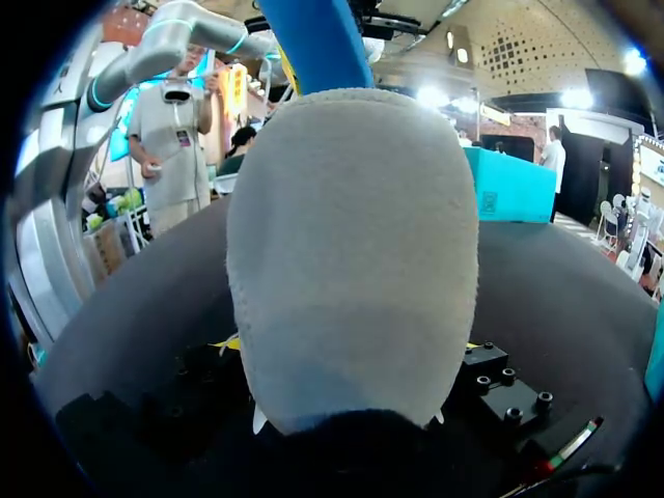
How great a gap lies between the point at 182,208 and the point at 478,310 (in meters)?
1.094

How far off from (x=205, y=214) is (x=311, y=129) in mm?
556

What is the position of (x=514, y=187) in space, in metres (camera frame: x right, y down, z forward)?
(0.343, -0.140, 0.336)

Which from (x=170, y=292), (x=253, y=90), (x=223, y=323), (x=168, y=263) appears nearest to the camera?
(x=223, y=323)

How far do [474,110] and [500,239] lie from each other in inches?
228.10

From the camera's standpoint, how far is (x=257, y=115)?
419.4 cm

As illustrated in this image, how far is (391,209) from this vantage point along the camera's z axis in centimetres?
4.3

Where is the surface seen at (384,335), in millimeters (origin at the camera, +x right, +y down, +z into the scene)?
(8, 17, 45)

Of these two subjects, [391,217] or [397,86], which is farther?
[397,86]

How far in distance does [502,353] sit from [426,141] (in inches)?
3.16

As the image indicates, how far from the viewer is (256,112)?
13.609ft

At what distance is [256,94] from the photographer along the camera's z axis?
13.550ft

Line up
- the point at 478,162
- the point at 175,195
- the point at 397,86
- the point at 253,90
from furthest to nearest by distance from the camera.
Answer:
the point at 397,86 → the point at 253,90 → the point at 175,195 → the point at 478,162

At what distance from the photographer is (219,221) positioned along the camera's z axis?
0.396 meters

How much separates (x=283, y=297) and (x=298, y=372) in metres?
0.019

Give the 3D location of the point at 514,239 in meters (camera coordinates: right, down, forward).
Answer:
(0.282, -0.027, 0.290)

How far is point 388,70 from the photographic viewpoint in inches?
160.34

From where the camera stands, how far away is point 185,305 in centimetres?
16.1

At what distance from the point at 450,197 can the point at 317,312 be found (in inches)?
1.54

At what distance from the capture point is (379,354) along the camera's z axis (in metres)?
0.045

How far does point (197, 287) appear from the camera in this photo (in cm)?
18.8

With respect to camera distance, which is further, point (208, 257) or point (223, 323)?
point (208, 257)

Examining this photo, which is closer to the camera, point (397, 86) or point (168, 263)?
point (168, 263)
